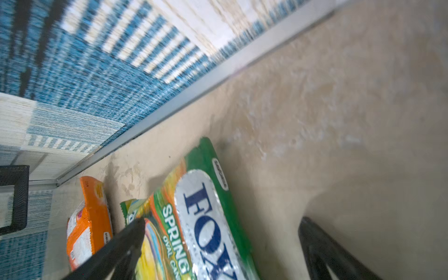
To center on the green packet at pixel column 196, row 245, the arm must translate left.
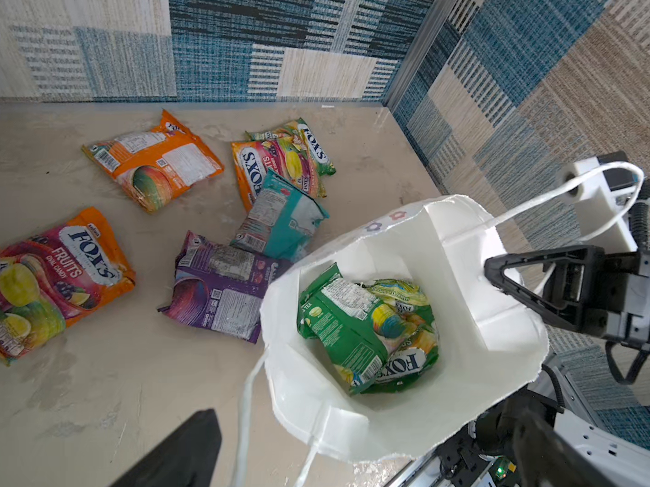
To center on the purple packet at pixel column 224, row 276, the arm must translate left.
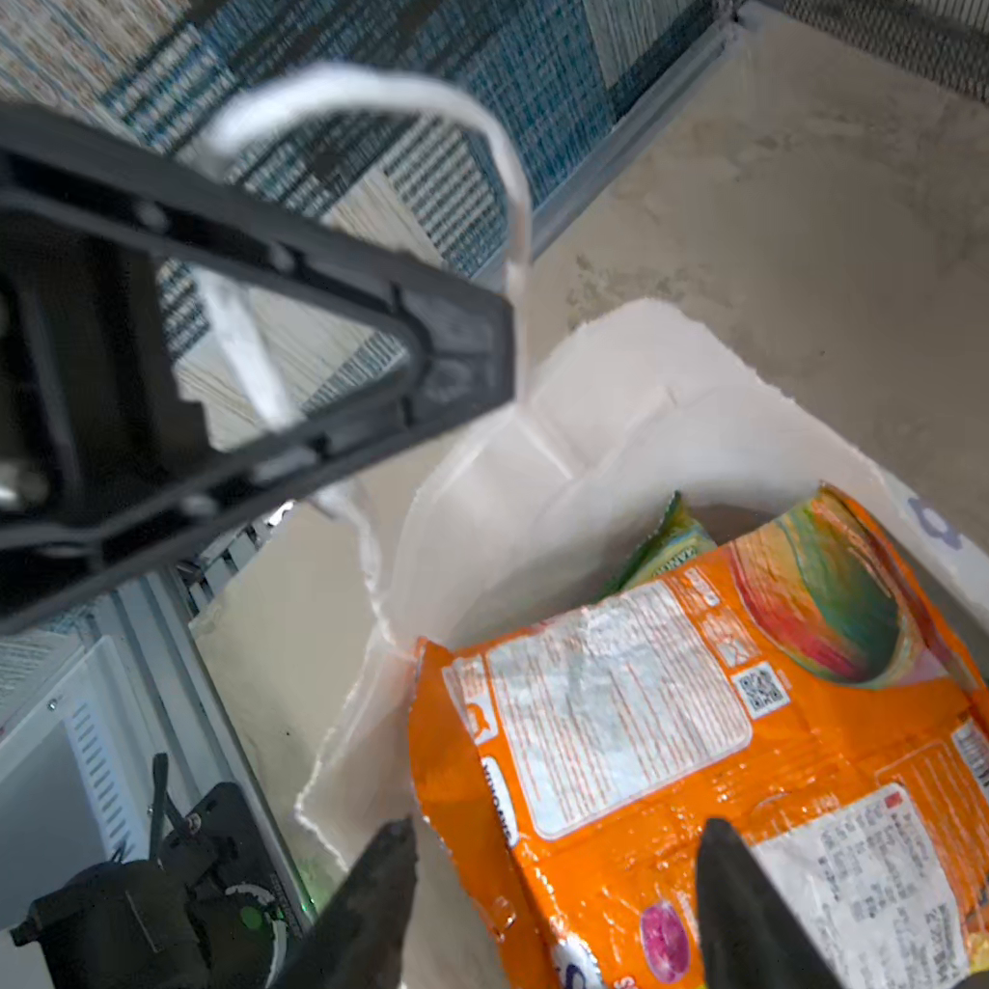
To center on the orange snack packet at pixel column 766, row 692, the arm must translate right.
